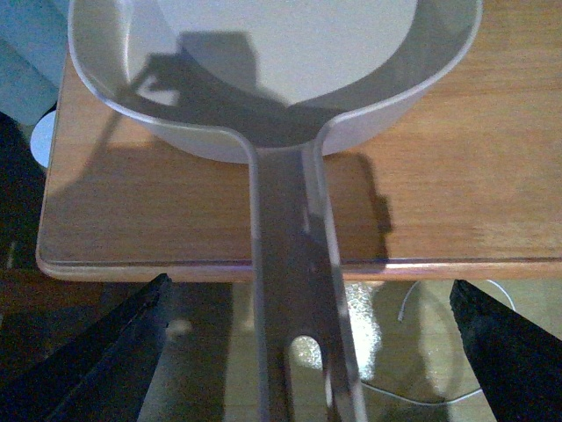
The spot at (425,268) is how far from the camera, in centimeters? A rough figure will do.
19
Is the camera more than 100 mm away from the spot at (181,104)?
yes
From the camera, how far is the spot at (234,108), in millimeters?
215
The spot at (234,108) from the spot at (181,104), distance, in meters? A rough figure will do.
0.03
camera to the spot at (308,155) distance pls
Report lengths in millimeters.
137
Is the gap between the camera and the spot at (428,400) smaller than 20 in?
no
